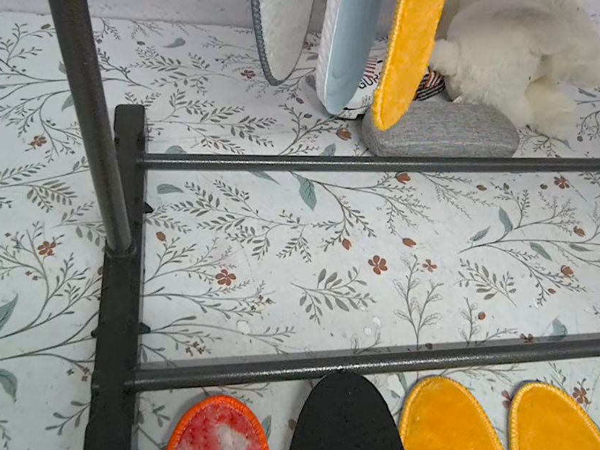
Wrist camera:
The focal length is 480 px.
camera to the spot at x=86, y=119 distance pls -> ~25.5 centimetres
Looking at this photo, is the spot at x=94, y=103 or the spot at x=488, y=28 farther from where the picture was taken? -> the spot at x=488, y=28
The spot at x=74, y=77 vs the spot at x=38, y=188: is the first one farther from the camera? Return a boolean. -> false
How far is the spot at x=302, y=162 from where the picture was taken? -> ~44.5 centimetres
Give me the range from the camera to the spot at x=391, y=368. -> ~34.3 centimetres
